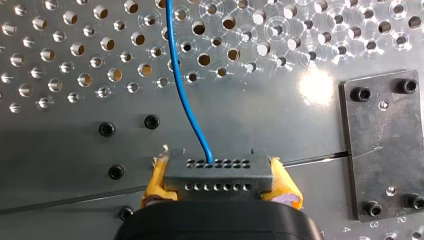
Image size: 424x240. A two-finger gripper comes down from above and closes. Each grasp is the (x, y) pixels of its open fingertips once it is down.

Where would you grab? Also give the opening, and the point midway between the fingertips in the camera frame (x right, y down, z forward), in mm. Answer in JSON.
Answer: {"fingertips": [[147, 71], [210, 74]], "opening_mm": 39, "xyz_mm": [-22, -35, 188]}

